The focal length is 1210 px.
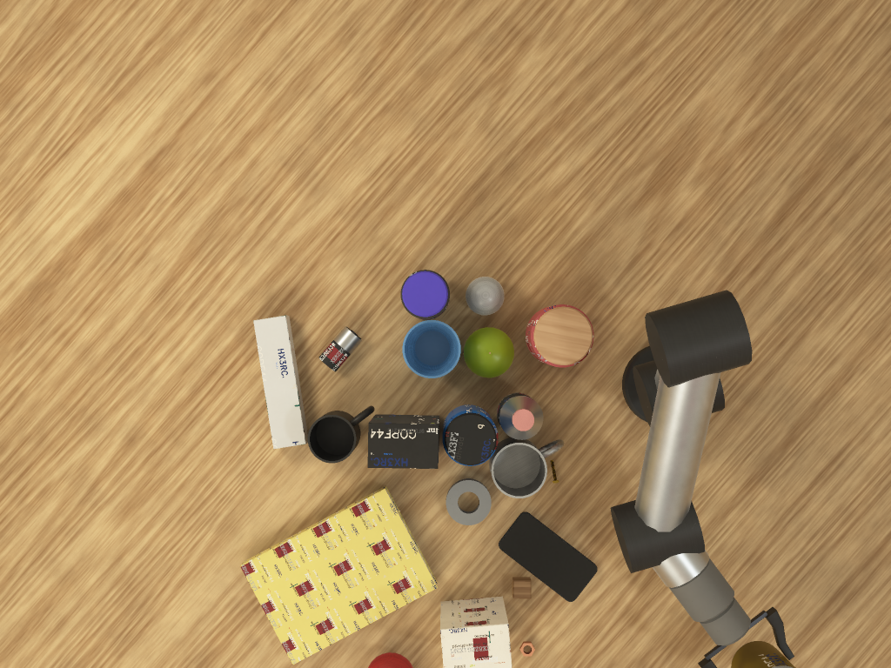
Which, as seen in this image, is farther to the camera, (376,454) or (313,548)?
(313,548)

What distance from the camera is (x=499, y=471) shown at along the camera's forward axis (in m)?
1.786

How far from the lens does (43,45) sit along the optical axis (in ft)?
5.867

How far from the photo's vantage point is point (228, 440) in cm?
179.0

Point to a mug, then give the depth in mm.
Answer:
(520, 466), 1786 mm

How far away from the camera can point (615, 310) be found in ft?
5.870

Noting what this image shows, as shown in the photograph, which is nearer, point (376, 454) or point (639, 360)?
point (376, 454)

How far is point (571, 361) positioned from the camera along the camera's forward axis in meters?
1.651

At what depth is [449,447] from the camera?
164.0 cm

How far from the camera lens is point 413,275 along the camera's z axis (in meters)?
1.655

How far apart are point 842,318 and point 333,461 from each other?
77.8 cm

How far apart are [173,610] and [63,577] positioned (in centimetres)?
17.0

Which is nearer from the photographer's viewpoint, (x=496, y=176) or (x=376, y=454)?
(x=376, y=454)

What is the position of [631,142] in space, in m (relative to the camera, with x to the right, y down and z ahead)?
(0.275, -0.284, 1.789)

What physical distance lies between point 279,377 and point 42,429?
1.208 feet

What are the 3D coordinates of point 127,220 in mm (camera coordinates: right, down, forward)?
(-471, -168, 1789)

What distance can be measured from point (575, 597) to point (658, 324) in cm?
55.0

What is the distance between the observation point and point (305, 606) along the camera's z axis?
5.762 ft
